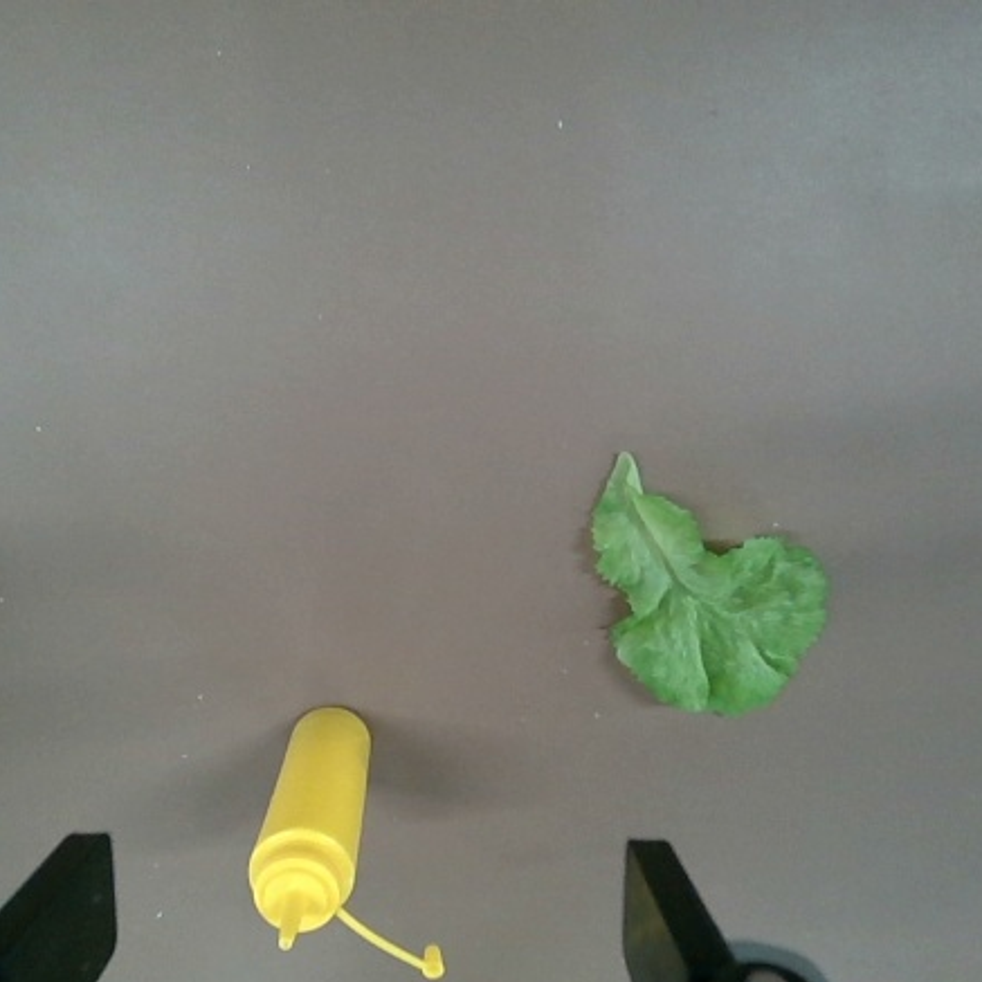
If the photo were rotated 180 degrees, would the yellow squeeze bottle near x=306, y=852 be to the right or left of the leaf near x=715, y=634?
right

Moving rightward in the image from the leaf near x=715, y=634, is the gripper heading toward or away from the yellow squeeze bottle near x=306, y=852?
away from

With image rows numbered from the top starting at zero, is the row number of the yellow squeeze bottle near x=306, y=852 smaller than that of the leaf near x=715, y=634?
no

